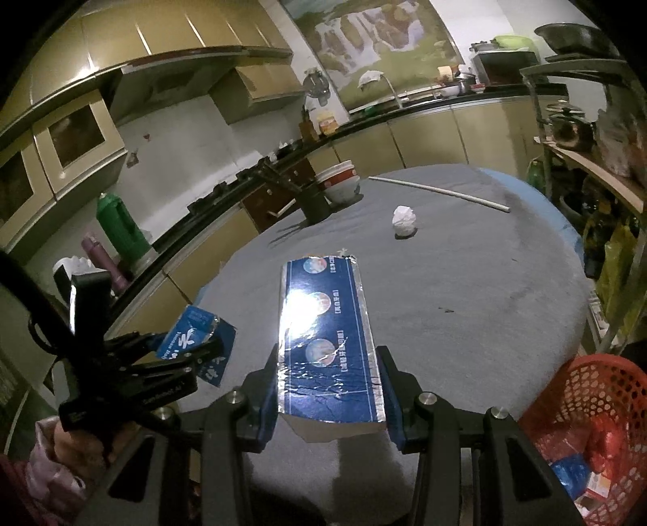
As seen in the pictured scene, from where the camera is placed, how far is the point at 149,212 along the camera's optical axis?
1.056 meters

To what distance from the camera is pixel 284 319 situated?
0.391ft

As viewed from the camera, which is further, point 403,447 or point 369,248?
point 369,248

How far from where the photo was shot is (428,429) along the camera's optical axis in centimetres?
6.6

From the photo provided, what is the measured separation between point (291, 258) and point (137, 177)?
46.45 inches

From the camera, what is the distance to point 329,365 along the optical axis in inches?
4.06

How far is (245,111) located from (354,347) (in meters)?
1.874

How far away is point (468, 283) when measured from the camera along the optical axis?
0.269 m

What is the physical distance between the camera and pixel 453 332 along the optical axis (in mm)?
232

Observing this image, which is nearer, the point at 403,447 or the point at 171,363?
the point at 403,447

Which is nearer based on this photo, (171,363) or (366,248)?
(171,363)

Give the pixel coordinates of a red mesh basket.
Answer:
[574, 429]

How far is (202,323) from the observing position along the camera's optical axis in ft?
0.753

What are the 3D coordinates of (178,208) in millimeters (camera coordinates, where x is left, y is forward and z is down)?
(867, 1210, -437)

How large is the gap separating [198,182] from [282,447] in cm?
156.6

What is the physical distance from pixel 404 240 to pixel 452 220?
98 millimetres

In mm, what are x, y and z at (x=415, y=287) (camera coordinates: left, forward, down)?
(-115, 312, 4)

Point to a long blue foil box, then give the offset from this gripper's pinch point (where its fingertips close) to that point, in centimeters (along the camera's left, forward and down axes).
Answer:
[326,340], offset (0.2, -1.8, -1.1)

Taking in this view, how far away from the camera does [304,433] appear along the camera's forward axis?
96mm
